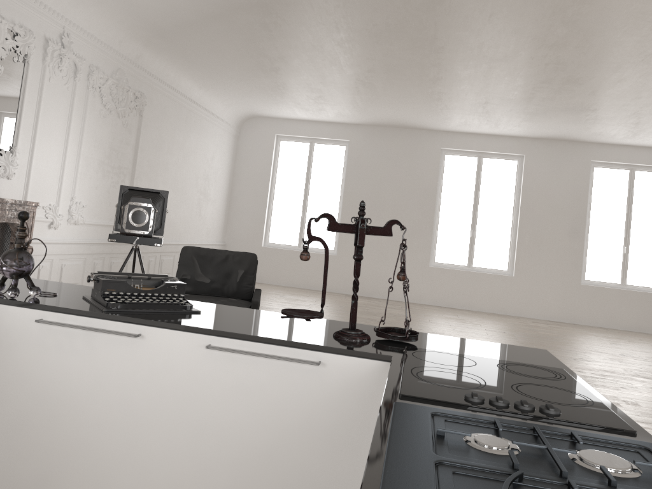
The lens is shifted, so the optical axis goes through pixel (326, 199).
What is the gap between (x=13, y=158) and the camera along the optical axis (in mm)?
6101

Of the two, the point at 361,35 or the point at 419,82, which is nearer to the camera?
the point at 361,35

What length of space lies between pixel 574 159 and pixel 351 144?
188 inches

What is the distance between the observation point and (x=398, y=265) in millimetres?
12383

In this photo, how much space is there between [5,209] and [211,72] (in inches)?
198

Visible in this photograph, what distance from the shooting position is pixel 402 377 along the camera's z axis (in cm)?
144

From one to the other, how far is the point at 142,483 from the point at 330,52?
6880 mm

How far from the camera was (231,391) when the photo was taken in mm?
1809

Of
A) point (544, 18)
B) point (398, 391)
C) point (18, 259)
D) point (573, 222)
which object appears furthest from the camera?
point (573, 222)

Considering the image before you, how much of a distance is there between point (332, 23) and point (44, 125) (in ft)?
11.9

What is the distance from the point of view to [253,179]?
1309 centimetres

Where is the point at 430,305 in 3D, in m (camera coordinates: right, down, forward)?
(2.26, 2.28, 12.14)

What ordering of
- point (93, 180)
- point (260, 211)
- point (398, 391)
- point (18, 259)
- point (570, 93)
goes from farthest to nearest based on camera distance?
point (260, 211), point (570, 93), point (93, 180), point (18, 259), point (398, 391)

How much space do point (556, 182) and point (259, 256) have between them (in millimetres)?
6705

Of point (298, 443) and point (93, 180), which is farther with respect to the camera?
point (93, 180)

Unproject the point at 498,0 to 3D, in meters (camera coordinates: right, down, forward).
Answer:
(1.77, -2.03, 5.77)

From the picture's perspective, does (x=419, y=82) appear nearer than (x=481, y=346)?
No

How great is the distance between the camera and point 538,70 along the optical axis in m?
7.74

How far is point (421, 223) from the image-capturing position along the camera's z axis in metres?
12.4

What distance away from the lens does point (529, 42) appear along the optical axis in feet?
22.2

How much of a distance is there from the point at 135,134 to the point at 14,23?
285 cm

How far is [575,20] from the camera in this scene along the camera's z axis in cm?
601

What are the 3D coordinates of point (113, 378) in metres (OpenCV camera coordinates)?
(-0.71, 0.60, 1.88)
